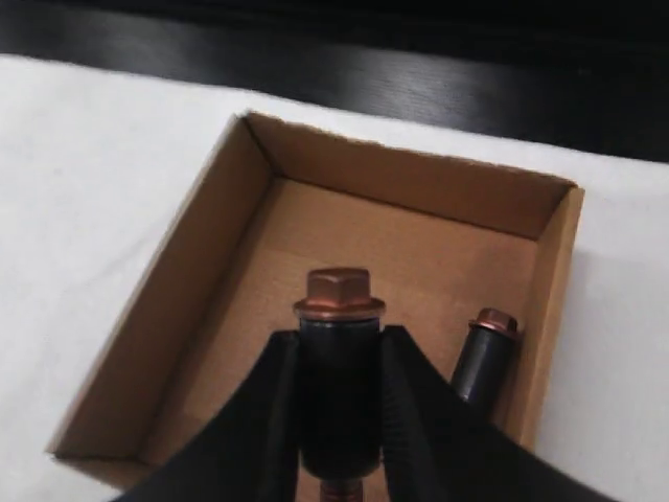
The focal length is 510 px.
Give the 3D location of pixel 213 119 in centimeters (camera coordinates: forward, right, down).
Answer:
(28.0, -6.9, -6.0)

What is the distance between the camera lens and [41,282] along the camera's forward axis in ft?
0.821

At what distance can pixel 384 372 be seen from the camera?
115 millimetres

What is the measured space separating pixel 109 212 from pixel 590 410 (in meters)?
0.234

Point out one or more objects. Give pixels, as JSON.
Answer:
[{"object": "open cardboard box", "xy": [408, 180]}]

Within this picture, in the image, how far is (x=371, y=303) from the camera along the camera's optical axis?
11.1 centimetres

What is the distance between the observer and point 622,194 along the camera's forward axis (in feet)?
0.747

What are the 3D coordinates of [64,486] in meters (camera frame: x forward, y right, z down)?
(0.208, -0.112, 0.104)

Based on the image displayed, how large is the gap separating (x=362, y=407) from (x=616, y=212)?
0.556 feet

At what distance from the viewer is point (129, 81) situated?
30.1cm

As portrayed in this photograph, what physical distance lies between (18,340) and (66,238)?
52mm

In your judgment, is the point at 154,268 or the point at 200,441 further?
the point at 154,268

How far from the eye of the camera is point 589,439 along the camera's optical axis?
0.188 metres

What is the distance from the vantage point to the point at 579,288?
21.3 cm

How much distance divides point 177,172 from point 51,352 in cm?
10.3

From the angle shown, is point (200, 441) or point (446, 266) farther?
point (446, 266)

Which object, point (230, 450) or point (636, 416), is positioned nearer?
point (230, 450)

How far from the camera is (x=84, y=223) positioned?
261 mm
